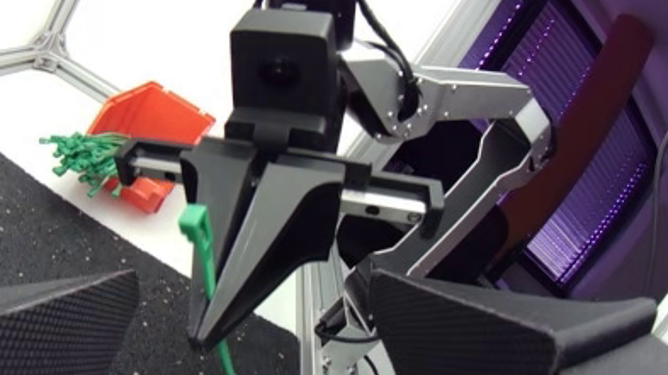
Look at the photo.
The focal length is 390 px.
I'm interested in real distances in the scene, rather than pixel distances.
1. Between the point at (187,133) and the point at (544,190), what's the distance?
About 206.6 centimeters.
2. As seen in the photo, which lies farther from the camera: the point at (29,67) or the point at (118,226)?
The point at (29,67).
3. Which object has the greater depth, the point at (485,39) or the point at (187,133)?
The point at (485,39).
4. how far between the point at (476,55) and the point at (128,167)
About 286.5 centimeters.
